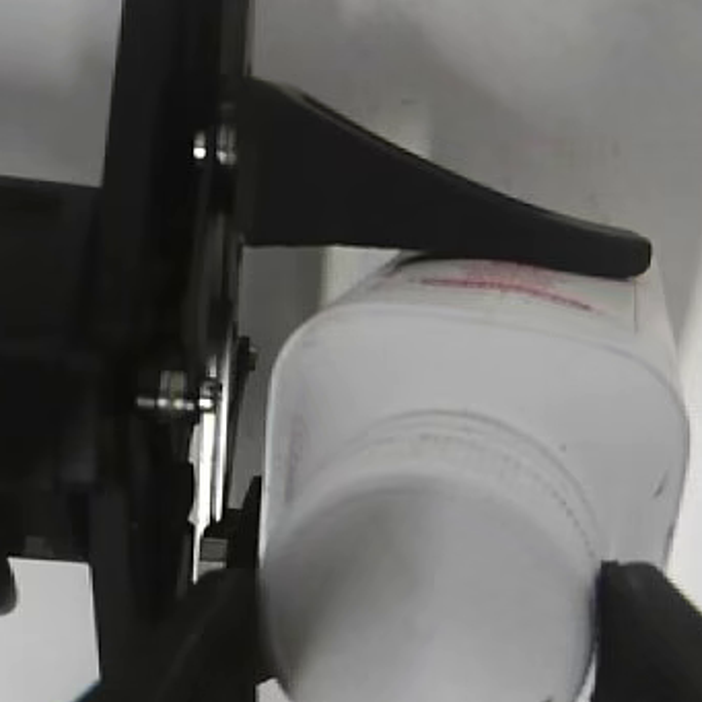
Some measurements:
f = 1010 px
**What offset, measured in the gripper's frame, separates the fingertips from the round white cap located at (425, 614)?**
0 mm left / 7 mm up / 3 mm back

